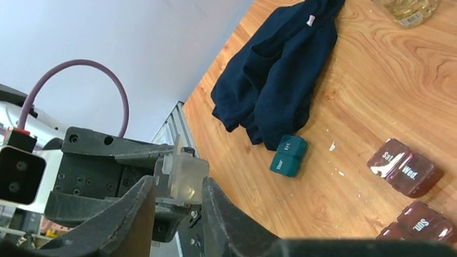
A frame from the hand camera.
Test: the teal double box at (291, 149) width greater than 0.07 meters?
No
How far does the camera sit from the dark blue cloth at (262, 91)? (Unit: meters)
0.493 meters
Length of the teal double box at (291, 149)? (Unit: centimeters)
5.7 centimeters
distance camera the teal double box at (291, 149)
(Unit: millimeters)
450 millimeters
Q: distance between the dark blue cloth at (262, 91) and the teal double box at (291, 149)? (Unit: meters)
0.103 meters
